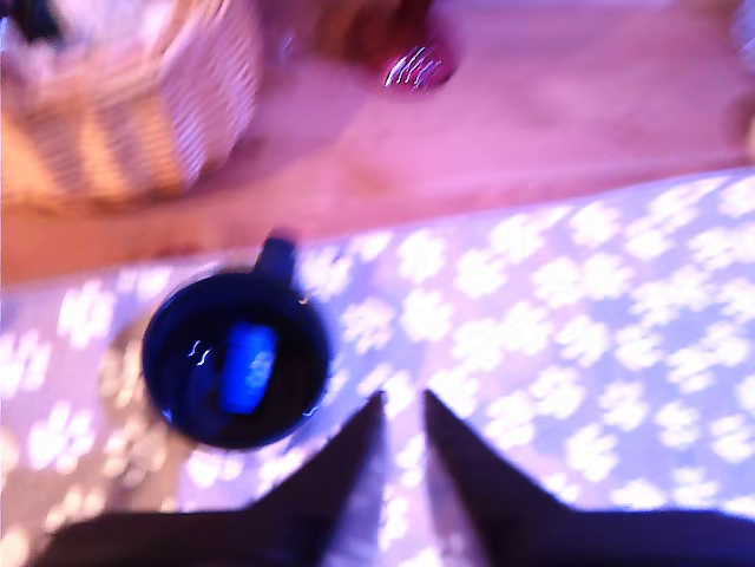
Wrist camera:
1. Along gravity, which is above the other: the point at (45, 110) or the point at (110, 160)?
point at (45, 110)
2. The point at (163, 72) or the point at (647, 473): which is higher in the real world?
point at (163, 72)
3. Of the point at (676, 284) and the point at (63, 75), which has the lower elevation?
point at (676, 284)
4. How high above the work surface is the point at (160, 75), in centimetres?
11.3
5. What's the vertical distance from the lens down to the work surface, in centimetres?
32.7
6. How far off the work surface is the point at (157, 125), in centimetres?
8.4
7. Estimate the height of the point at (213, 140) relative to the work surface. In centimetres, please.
4.9
